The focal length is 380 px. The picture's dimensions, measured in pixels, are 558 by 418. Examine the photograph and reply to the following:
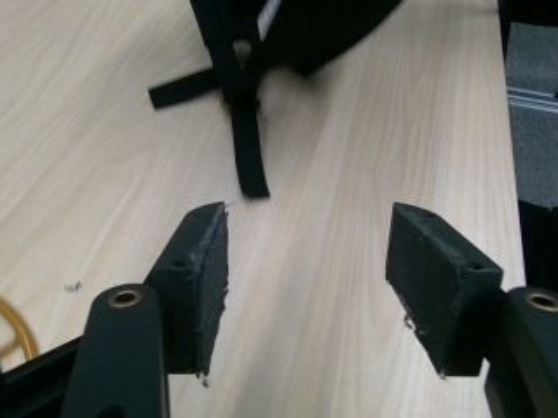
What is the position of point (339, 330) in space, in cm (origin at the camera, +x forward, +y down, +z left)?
(18.3, 5.9, -2.9)

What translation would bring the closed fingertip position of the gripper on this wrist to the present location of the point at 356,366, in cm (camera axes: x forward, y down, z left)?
(6.0, 6.6, -2.6)

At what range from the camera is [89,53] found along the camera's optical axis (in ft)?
1.021

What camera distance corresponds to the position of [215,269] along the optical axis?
3.47 inches

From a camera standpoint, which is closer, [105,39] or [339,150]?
[339,150]

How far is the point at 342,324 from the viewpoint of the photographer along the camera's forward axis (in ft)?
0.604

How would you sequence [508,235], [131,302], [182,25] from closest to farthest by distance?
[131,302]
[508,235]
[182,25]

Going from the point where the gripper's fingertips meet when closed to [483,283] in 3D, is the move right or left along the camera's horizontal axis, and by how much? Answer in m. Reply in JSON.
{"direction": "right", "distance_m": 0.029}

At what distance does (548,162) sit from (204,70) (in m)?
1.239

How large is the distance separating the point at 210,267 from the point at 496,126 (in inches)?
10.07

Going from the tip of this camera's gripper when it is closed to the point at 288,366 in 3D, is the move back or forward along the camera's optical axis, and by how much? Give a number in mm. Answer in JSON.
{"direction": "forward", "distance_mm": 60}

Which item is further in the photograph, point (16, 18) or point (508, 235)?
point (16, 18)

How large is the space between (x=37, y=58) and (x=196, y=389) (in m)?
0.297

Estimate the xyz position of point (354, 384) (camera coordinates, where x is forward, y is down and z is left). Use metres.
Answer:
(0.169, 0.078, -0.034)

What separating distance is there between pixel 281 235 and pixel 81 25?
28.5 cm

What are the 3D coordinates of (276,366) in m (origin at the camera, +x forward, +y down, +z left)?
(0.173, 0.072, 0.001)

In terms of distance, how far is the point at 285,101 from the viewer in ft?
0.907

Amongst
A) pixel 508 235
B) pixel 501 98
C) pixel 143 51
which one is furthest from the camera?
pixel 143 51

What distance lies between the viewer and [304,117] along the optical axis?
0.877 feet

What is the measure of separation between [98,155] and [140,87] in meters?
0.071

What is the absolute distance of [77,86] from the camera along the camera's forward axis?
28.6 centimetres

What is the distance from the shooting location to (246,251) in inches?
8.12

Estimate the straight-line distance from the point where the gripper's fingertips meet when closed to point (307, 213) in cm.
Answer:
10.9

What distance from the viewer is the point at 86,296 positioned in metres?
0.190

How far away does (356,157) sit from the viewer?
0.807 feet

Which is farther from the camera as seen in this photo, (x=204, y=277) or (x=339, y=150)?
(x=339, y=150)
